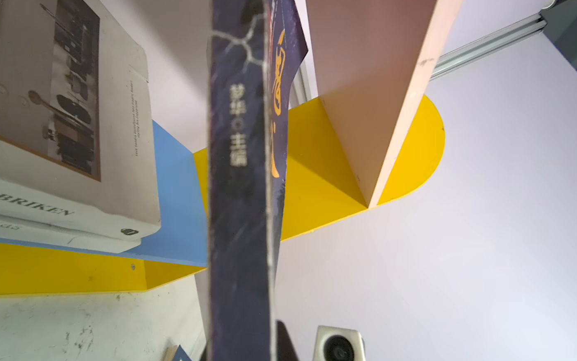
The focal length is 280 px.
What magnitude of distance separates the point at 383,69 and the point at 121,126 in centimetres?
19.5

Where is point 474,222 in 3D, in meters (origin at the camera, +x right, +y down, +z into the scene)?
(0.383, 0.082, 0.641)

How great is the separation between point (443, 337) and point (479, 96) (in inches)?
19.79

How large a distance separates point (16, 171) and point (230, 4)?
135mm

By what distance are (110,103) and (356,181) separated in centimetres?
34.1

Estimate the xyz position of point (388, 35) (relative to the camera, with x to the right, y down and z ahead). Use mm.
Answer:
(55, -76, 165)

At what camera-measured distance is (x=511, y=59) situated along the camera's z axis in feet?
2.356

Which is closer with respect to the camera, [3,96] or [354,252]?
[3,96]

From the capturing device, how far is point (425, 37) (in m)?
0.132

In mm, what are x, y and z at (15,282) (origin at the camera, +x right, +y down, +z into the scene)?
(-286, 100, 254)

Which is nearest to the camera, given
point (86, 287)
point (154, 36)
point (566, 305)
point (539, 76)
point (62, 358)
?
point (62, 358)

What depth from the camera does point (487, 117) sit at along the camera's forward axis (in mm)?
693

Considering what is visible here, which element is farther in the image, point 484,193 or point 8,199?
point 484,193

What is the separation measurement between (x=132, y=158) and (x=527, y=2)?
84.1cm

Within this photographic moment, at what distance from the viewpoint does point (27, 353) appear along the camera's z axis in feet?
0.834

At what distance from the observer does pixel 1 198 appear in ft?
0.391

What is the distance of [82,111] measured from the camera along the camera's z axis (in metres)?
0.168

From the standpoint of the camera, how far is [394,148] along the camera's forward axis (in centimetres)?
24.2

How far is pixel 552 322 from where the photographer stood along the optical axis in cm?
57.8

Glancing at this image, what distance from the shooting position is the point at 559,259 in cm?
60.1

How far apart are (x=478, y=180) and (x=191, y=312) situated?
0.676 m

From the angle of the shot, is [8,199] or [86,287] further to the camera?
[86,287]

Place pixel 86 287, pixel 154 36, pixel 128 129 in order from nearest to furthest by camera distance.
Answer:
pixel 128 129
pixel 86 287
pixel 154 36
